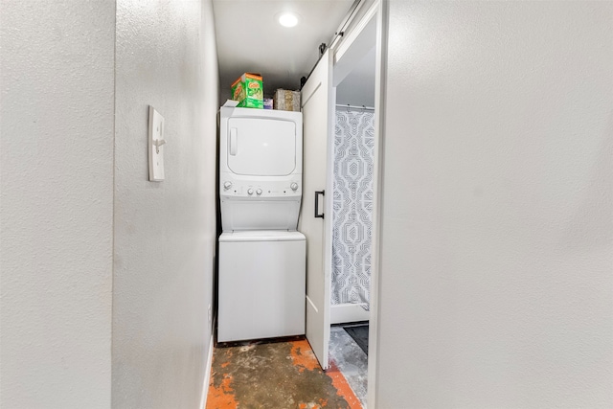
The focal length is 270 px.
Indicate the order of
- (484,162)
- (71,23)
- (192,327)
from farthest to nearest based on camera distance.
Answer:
(192,327), (484,162), (71,23)

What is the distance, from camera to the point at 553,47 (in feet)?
1.75

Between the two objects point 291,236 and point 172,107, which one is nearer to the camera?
point 172,107

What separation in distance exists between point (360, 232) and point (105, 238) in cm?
241

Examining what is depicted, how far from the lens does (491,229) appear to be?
2.15 ft

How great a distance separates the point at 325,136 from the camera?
1796mm

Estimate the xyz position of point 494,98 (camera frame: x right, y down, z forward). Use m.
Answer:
(0.45, -0.25, 0.65)

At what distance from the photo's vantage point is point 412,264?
37.3 inches

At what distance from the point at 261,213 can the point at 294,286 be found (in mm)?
681

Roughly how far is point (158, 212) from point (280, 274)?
5.52 ft

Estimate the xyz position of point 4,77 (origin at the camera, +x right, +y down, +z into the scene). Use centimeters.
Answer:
(-36, -15, 33)

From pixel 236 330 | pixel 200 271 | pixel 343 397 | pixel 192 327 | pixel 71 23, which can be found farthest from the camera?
pixel 236 330

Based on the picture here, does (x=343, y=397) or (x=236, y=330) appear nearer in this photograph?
(x=343, y=397)

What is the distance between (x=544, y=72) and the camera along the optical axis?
1.80ft

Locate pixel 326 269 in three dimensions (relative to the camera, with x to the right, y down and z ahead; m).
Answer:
(0.13, 0.43, 1.79)

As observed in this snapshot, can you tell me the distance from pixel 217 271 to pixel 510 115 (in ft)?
7.18

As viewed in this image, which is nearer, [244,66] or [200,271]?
[200,271]

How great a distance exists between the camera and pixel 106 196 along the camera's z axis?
1.17 ft

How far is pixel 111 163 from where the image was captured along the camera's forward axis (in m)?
0.36

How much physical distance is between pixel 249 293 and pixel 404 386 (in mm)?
1388

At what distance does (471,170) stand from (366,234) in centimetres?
196

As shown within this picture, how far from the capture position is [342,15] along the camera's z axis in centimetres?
160

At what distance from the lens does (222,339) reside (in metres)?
2.07
